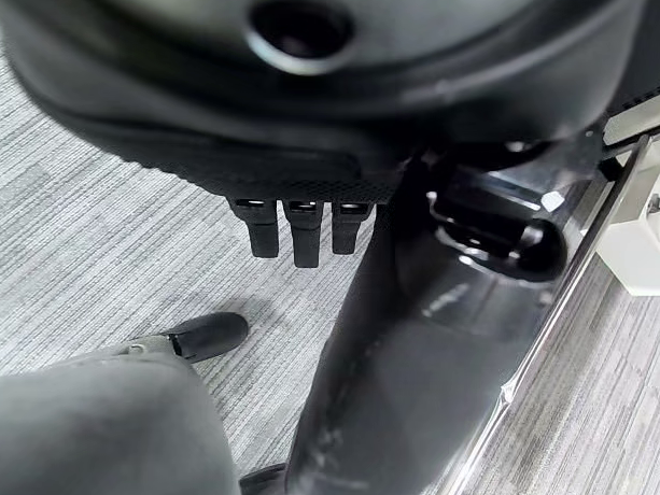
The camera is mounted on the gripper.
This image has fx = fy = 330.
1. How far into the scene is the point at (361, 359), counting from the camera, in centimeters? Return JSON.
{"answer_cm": 6.6}
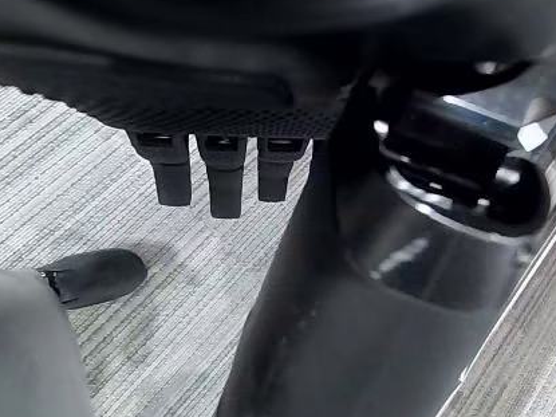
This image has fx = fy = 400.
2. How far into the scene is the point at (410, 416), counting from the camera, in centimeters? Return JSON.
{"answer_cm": 6.6}
